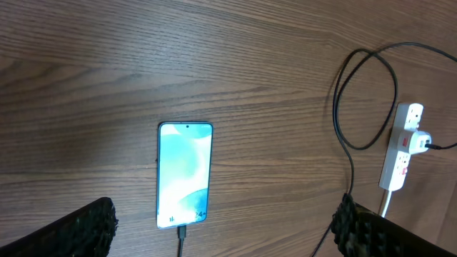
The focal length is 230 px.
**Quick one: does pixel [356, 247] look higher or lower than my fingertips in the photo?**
lower

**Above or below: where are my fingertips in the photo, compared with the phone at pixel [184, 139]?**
below

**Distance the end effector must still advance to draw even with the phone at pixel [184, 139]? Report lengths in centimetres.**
20.9 cm

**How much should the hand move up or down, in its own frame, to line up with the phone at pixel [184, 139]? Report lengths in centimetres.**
8.1 cm down

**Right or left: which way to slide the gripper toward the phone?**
left

